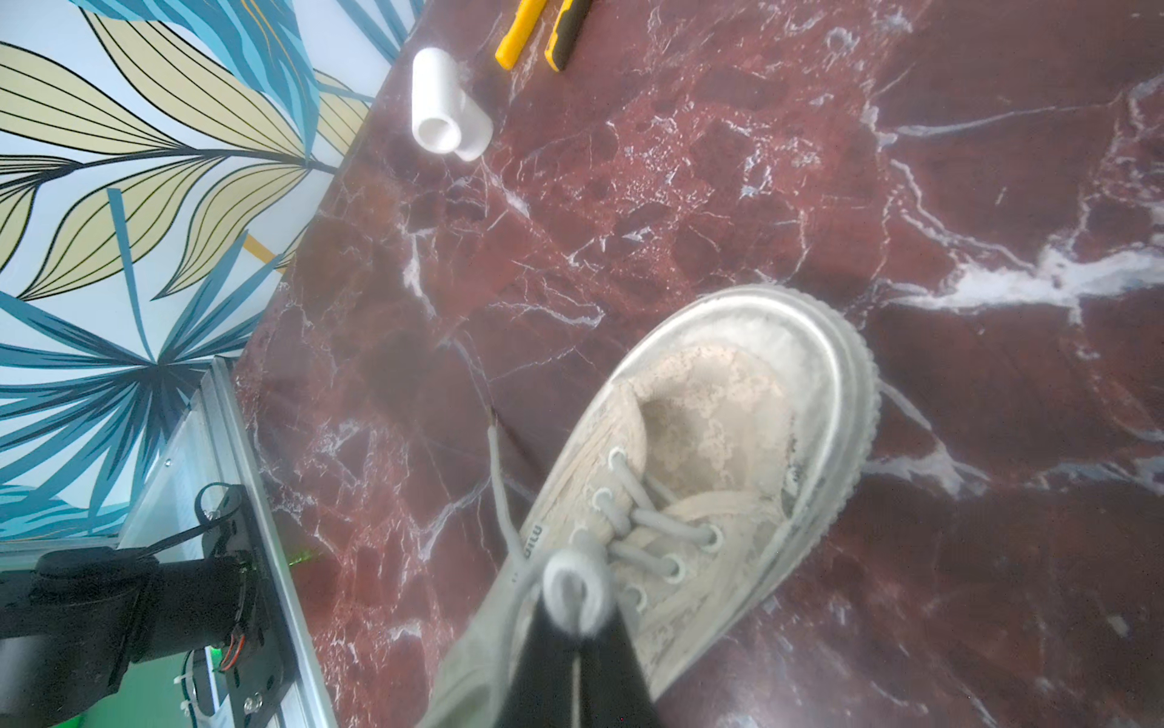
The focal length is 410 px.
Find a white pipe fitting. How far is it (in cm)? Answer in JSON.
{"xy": [450, 122], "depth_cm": 28.9}
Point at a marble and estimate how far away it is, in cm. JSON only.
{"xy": [911, 158], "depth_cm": 17.3}
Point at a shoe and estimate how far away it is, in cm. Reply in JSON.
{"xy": [705, 474], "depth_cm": 15.5}
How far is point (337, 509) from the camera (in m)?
0.327
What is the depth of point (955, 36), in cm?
17.4
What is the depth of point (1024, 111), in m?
0.156
